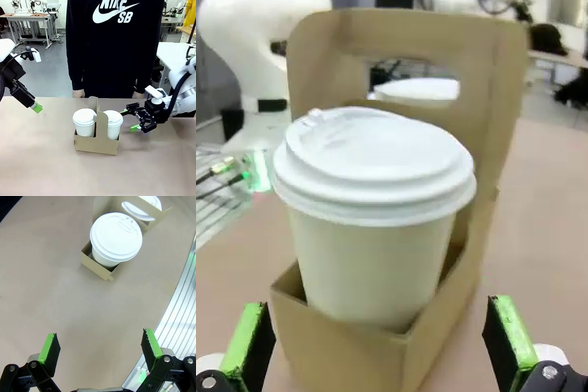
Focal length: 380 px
[request] What's the z-distance of the spot at pixel <492, 374> from the camera? In centimetres, please. Leave out the unit.
[reply] 25.2
[request] What's the spatial distance between the carrier at pixel <398, 356> and the spot at pixel <576, 387>? In centimetres, please. Leave out the unit.
[reply] 10.7
[request] Camera-to-spot at pixel <257, 185> range? In centimetres, please. Leave out the unit.
[reply] 72.2
